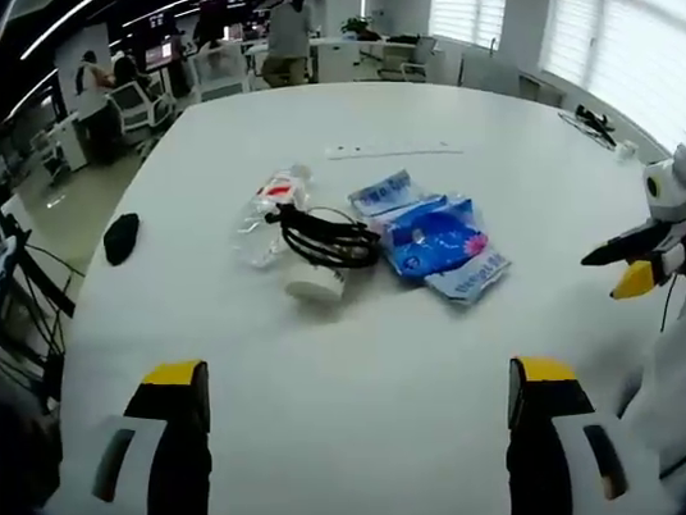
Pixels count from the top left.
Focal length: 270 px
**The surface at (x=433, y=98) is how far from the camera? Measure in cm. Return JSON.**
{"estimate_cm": 77.7}

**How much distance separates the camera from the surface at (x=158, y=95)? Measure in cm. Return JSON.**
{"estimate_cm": 186.9}

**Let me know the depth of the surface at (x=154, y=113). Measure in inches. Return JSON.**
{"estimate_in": 73.5}

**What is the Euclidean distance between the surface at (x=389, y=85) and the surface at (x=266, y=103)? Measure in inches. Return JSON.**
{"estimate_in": 18.5}

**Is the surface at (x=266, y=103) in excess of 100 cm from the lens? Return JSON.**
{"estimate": false}

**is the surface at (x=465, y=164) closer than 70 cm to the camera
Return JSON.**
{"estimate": true}

